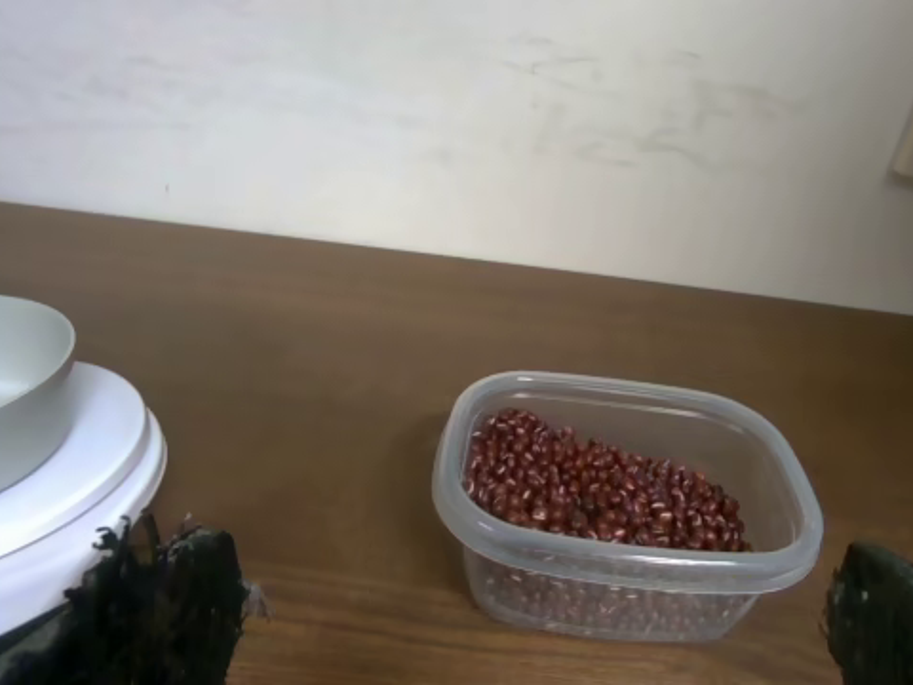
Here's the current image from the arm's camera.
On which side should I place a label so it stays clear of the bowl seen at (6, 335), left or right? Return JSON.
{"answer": "right"}

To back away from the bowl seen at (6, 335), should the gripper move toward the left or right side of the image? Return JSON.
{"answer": "right"}

